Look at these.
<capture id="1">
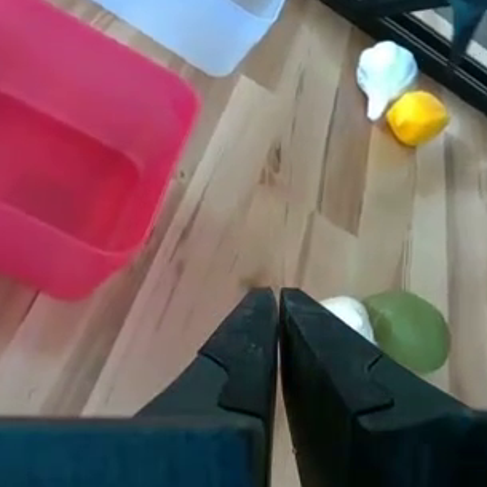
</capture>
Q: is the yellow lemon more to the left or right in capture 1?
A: right
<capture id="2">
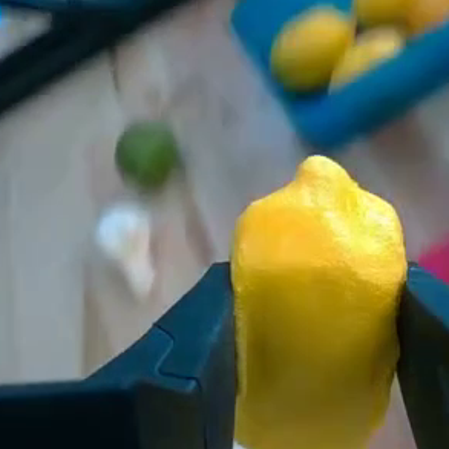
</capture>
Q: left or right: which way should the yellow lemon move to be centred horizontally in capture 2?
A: left
